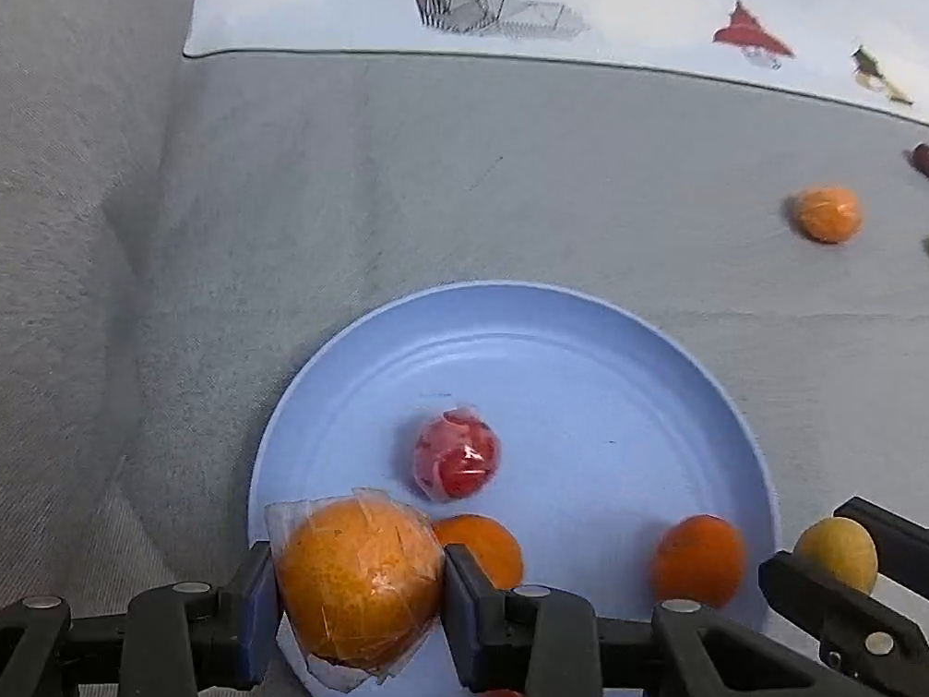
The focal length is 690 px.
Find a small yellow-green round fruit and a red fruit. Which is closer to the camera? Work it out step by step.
Small yellow-green round fruit: pixel (833, 544), depth ≈ 15.1 cm
Red fruit: pixel (458, 448), depth ≈ 23.9 cm
Compare the depths: 15.1 < 23.9
Answer: small yellow-green round fruit
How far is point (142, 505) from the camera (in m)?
0.249
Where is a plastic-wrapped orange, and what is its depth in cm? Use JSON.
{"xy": [827, 215], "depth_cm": 32.4}
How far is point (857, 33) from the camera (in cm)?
44.1
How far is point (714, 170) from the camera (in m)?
0.362
